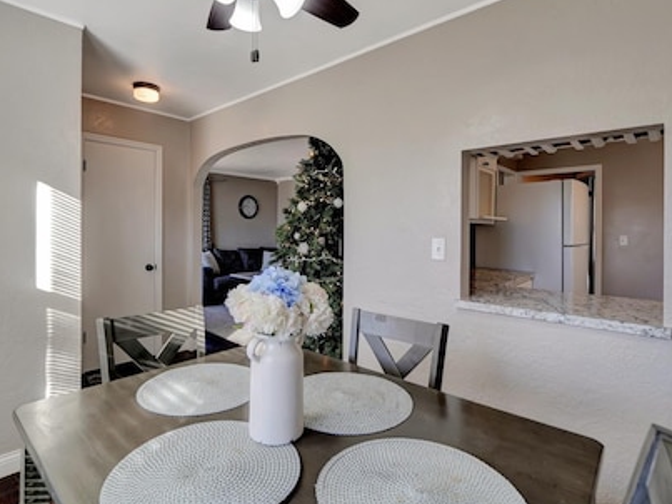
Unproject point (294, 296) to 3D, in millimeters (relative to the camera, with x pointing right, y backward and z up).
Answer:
(-113, -1031, -111)

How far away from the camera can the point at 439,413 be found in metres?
1.25

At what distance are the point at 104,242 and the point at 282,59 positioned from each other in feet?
7.12

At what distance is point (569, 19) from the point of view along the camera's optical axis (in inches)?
67.9

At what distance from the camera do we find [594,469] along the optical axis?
996mm

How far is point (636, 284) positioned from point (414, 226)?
3288 mm

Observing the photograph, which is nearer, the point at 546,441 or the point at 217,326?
the point at 546,441

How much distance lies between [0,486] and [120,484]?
174 centimetres

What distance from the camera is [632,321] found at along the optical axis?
1679 mm

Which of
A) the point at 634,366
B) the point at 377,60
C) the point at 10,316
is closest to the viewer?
the point at 634,366

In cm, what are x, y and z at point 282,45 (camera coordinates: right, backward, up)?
(-34, -237, 128)

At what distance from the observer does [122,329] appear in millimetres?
1661

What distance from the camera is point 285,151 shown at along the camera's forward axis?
18.1ft

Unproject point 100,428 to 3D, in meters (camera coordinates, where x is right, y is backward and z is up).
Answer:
(-0.66, -1.09, -0.48)

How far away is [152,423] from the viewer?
113 centimetres

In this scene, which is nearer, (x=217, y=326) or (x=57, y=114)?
(x=57, y=114)

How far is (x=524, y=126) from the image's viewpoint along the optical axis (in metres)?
1.87

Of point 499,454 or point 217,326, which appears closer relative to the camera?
point 499,454

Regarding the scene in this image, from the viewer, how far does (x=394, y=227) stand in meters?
2.36

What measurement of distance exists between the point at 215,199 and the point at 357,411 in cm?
686

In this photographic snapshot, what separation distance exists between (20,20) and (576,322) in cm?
307

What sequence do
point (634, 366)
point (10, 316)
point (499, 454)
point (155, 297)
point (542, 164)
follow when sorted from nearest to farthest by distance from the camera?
point (499, 454), point (634, 366), point (10, 316), point (155, 297), point (542, 164)

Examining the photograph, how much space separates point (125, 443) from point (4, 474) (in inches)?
64.4
